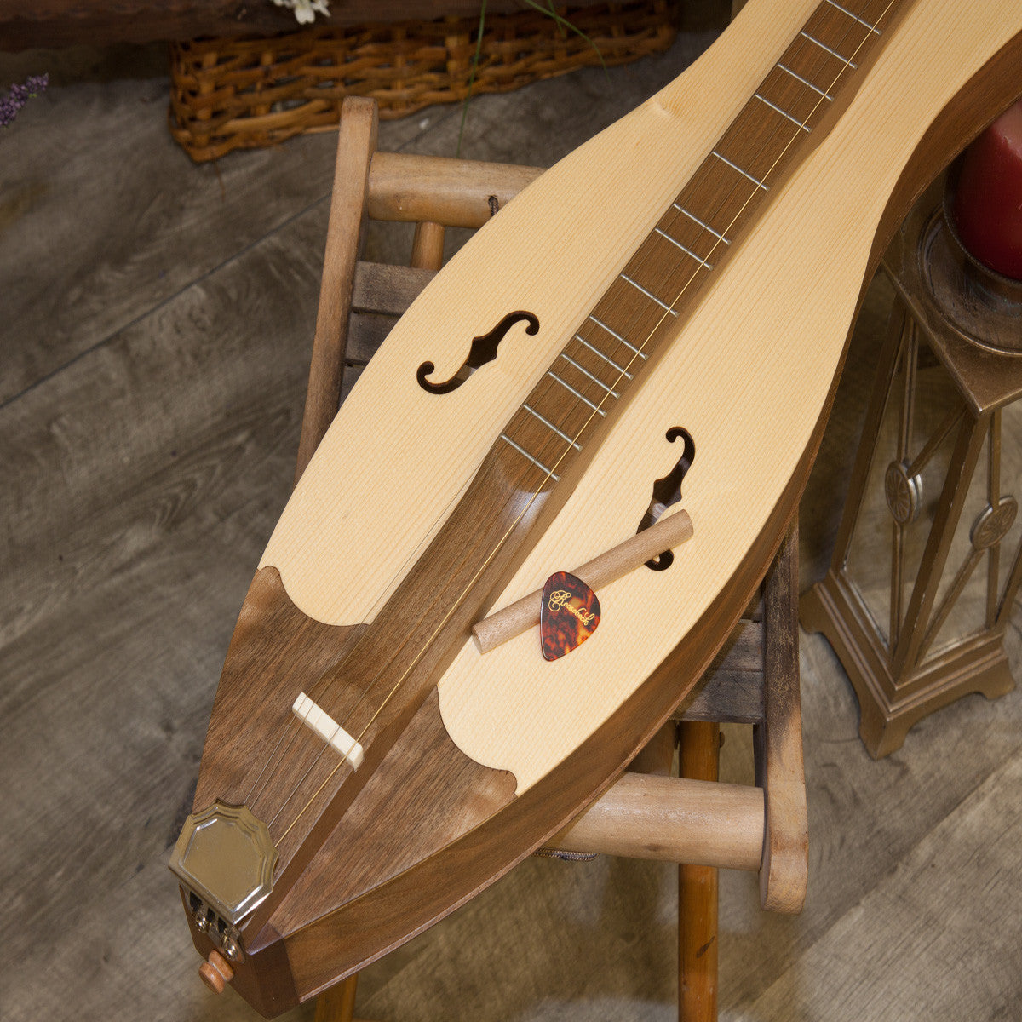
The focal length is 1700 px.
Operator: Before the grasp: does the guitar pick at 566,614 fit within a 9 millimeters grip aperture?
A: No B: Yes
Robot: A
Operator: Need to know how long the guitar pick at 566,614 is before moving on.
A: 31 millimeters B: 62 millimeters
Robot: A
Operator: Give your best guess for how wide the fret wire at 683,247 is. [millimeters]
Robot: 2 millimeters
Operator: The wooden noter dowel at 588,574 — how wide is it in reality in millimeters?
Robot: 10 millimeters
